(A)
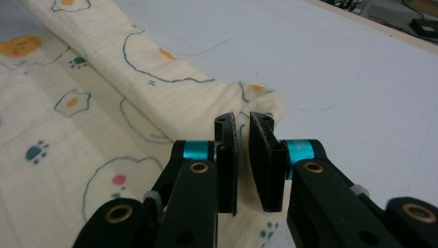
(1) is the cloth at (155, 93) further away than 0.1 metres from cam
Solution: Yes.
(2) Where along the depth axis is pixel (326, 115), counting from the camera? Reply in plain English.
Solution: Depth: 0.192 metres.
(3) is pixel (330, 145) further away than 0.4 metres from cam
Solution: No.
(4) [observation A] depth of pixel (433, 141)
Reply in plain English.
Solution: It's roughly 0.182 metres from the lens.
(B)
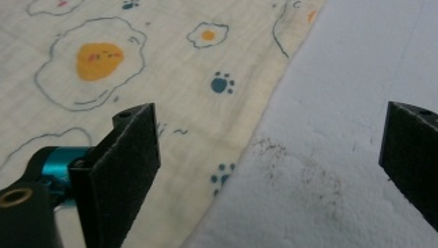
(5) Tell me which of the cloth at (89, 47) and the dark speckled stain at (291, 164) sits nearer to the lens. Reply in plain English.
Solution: The dark speckled stain is closest.
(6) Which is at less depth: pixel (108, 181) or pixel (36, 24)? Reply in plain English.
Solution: The nearer one is pixel (108, 181).
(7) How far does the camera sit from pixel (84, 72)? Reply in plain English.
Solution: It's about 0.198 metres away.
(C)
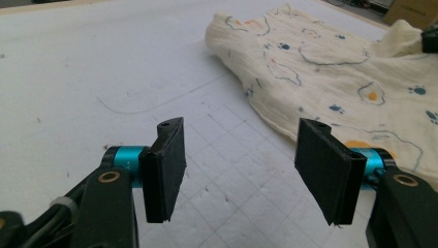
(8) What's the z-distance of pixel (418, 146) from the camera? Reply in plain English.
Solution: 0.185 metres.
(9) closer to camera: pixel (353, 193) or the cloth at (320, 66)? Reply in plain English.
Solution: Pixel (353, 193) is nearer the lens.
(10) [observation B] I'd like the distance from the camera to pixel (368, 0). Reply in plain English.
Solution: The depth is 0.206 metres.
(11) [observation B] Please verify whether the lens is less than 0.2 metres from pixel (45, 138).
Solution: Yes.
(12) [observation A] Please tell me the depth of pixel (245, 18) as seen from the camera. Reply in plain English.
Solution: I'd say 0.288 metres.
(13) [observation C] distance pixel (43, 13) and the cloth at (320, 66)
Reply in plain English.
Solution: They're about 0.346 metres apart.
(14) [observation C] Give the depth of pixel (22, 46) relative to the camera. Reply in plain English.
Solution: 0.221 metres or so.
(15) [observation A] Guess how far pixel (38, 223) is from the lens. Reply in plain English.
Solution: The depth is 0.127 metres.
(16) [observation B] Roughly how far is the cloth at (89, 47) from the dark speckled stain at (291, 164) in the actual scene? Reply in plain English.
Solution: About 0.163 metres, straight-line.
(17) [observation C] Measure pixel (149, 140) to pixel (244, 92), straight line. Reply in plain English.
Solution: ~0.103 metres
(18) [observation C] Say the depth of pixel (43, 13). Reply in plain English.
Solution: 0.274 metres or so.
